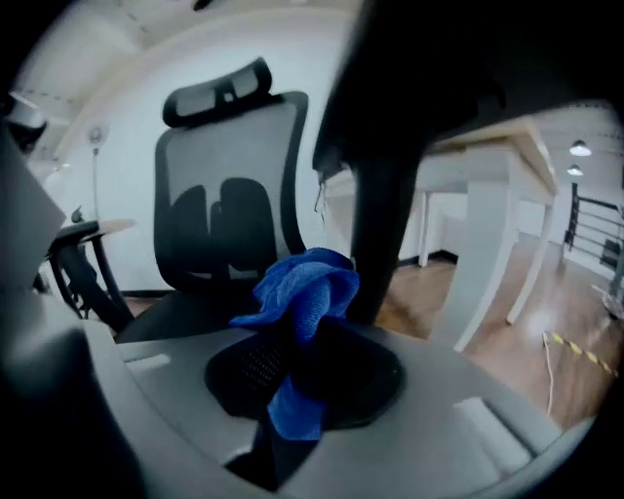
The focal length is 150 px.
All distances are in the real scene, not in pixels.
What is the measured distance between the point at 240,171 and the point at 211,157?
92mm

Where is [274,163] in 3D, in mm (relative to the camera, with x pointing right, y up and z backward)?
(-89, 190, -301)

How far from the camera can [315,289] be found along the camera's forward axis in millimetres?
96

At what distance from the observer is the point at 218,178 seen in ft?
0.955

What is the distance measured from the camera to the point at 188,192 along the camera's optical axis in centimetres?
28.5

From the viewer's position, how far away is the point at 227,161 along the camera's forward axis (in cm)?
28.8

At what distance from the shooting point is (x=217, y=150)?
0.281 m

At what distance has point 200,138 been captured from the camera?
268 mm

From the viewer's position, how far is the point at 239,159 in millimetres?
290

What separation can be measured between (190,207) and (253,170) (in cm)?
18.1

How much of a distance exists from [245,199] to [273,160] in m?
0.109

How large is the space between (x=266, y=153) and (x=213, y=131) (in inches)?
6.56

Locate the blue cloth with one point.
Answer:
[304,291]

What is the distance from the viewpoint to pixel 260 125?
0.929 feet

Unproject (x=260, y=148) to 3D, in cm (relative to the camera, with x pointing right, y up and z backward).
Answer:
(-12.3, 22.7, -29.2)
